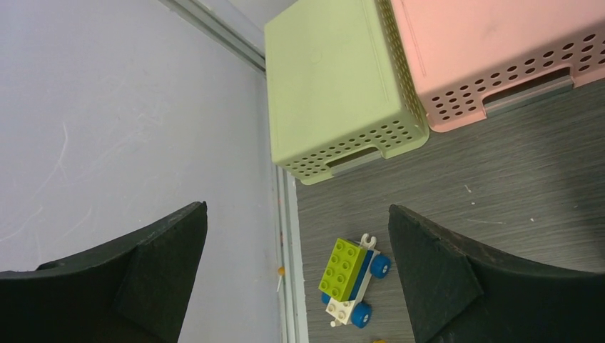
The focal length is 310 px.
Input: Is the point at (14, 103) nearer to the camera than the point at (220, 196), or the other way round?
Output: The point at (14, 103)
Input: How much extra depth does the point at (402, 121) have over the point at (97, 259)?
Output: Roughly 28.1 cm
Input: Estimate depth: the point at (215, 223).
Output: Roughly 45.9 cm
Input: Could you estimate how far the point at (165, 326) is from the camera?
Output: Roughly 10.4 cm
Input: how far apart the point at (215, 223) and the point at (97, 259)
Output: Roughly 39.2 cm
